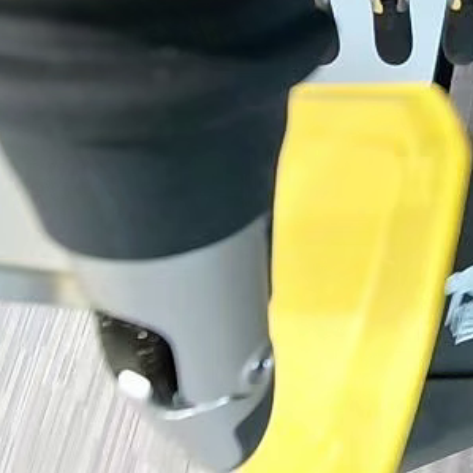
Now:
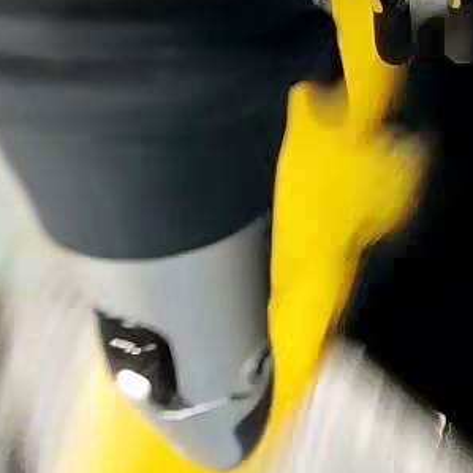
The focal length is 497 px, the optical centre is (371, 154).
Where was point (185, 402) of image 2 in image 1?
on the gripper
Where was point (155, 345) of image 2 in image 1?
on the gripper
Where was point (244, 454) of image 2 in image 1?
on the gripper
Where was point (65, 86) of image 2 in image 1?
on the gripper
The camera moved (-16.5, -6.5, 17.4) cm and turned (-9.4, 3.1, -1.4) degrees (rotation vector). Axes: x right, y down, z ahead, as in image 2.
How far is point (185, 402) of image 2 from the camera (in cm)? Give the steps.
Match in image 1: it moves with the camera, so can't triangulate
Depth ~ 7.0 cm
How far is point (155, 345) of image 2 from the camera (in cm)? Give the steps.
Match in image 1: it moves with the camera, so can't triangulate
Depth ~ 6.4 cm
